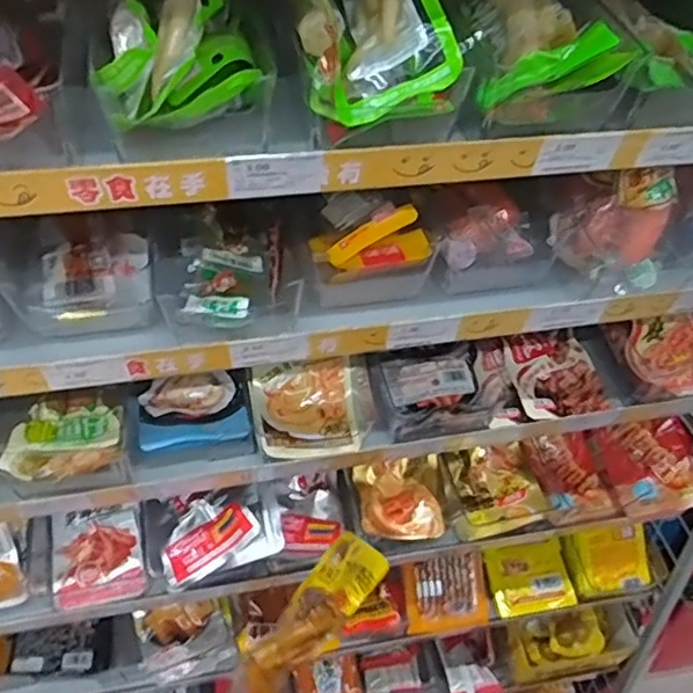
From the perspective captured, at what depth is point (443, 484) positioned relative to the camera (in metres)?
0.678

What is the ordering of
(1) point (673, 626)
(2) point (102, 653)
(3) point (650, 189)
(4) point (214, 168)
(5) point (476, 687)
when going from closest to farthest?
(4) point (214, 168) < (3) point (650, 189) < (2) point (102, 653) < (5) point (476, 687) < (1) point (673, 626)

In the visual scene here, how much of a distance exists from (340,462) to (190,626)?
31.0 centimetres

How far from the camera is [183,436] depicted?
1.766 ft

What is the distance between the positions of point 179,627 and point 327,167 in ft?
1.795

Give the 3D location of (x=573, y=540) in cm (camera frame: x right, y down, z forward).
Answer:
(25.8, 22.1, 78.0)

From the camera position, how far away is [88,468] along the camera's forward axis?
1.631 feet

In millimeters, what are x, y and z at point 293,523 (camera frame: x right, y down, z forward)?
(-47, 159, 616)

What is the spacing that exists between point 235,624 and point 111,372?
0.393m

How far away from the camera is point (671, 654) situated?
1.310 meters

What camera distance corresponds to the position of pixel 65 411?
523 millimetres

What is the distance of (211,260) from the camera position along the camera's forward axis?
0.469 m

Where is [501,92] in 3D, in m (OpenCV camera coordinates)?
(0.086, -0.142, 0.383)

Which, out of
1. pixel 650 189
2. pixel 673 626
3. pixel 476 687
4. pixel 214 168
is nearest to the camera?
pixel 214 168

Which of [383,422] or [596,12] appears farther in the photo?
[383,422]

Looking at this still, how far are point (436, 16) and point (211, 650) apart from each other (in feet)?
2.126

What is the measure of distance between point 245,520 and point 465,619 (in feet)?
1.077

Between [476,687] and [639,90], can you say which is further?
[476,687]

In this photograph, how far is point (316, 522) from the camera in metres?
0.630

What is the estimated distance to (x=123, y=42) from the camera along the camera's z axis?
37.0 centimetres

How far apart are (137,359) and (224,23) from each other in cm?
21.8

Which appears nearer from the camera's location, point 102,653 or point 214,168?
point 214,168

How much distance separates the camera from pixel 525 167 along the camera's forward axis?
425 millimetres
